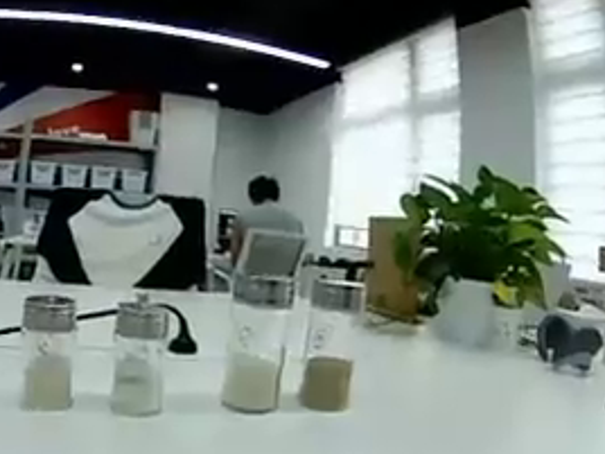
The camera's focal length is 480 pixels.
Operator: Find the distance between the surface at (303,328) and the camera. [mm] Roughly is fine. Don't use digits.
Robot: Nine hundred three millimetres.
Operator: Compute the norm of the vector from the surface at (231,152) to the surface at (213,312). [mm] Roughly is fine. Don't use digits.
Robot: Four thousand eight hundred sixty-nine millimetres.
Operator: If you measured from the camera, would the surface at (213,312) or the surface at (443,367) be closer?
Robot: The surface at (443,367).
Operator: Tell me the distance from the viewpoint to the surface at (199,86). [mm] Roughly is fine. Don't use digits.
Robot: Five thousand two hundred seventy-six millimetres.
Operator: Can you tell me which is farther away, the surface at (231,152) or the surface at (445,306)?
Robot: The surface at (231,152).
